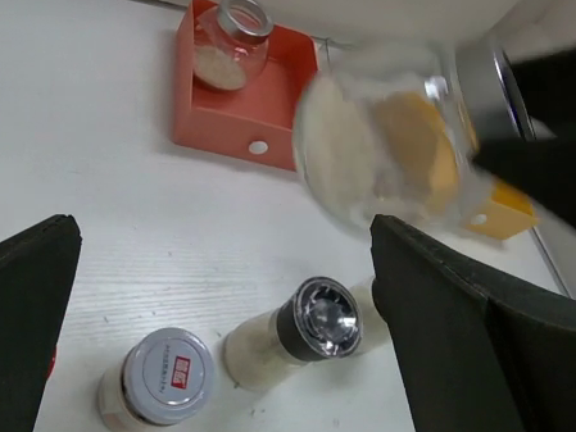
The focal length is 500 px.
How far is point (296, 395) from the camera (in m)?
0.470
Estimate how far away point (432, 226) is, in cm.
22.9
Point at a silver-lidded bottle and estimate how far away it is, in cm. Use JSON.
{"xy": [318, 326], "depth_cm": 36.5}
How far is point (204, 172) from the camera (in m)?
0.563
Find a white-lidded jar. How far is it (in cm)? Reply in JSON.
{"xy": [160, 383], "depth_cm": 33.0}
